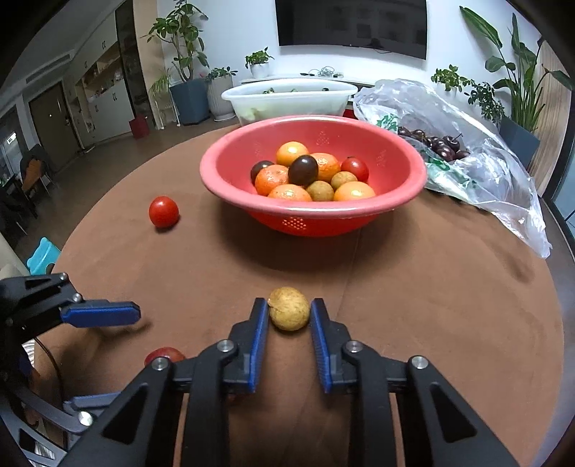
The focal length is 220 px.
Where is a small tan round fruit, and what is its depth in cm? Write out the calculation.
Location: (289, 313)
Edges: (289, 287), (289, 332)
Span in the image = 332 - 287 = 45 px
Physical span: about 2.6 cm
Distance = focal length * physical span / span in the image = 220 * 2.6 / 45 = 12.7 cm
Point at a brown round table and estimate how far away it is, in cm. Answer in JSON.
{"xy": [431, 305], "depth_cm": 13.2}
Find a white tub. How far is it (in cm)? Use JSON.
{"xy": [288, 99], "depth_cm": 24.2}
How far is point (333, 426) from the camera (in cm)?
9.0
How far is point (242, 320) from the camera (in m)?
0.138
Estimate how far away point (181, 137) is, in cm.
187.2
